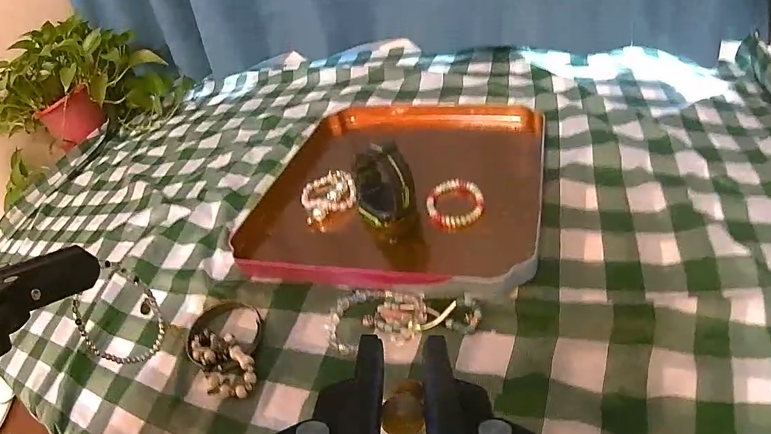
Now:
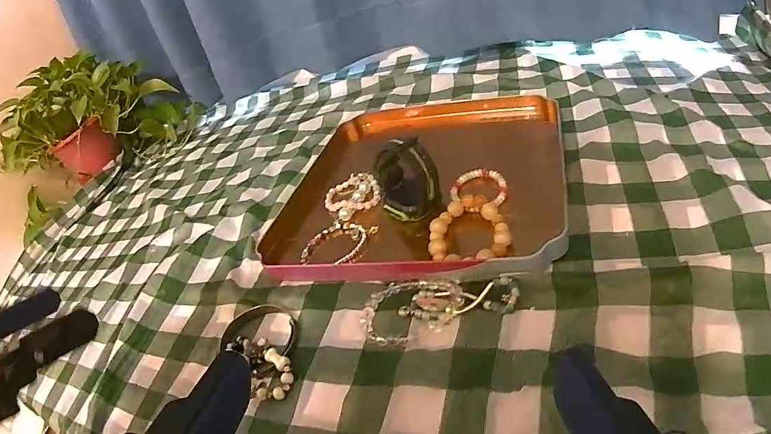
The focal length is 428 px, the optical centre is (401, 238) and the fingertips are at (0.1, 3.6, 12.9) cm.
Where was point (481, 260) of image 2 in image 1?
[448, 277]
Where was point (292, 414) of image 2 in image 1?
[253, 413]
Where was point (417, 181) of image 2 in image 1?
[393, 188]
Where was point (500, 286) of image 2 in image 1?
[463, 306]
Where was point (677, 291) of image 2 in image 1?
[639, 330]
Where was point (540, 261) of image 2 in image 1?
[506, 283]
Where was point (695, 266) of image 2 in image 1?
[660, 305]
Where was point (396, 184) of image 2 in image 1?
[373, 188]
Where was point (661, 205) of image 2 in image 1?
[635, 236]
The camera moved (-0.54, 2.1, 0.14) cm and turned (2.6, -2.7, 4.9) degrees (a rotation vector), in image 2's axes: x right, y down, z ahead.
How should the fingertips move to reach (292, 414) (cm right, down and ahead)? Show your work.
Match in image 1: (253, 413)
Lens distortion: too large to triangulate
Depth ≈ 23.9 cm
Right of the camera ≈ -6.6 cm
Down from the camera ≈ 10.7 cm
Offset = (right, down, depth) - fingertips = (-6.6, 10.7, 23.9) - (0.1, 3.6, 12.9) = (-6.7, 7.1, 11.0) cm
If I closed now, would that point be between the fingertips? no
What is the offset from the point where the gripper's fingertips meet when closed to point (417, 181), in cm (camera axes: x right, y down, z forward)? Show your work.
Match in image 1: (393, 188)
Lens distortion: small
Without the rotation = (393, 188) rotated by (-2.6, 2.7, -4.9) degrees = (410, 208)
Parallax in y = 208 - 181 = 27 px
Pixels from centre = 208 - 238 = -30 px
Depth = (focal length * move down - pixels from centre * move ahead) / parallax = (428 * 2.1 - (-30) * 0.14) / 27 = (898.8 - (-4.2)) / 27 = 903 / 27 = 33.4 cm
Right of the camera = (x - centre x) * depth / focal length = (417 - 401) * 33.4 / 428 = 1.2 cm
Down from the camera = (y - centre y) * depth / focal length = (181 - 238) * 33.4 / 428 = -4.4 cm
Offset = (right, down, depth) - fingertips = (1.2, -4.4, 33.4) - (0.1, 3.6, 12.9) = (1.1, -8.0, 20.5) cm
If I closed now, would that point be between the fingertips? no
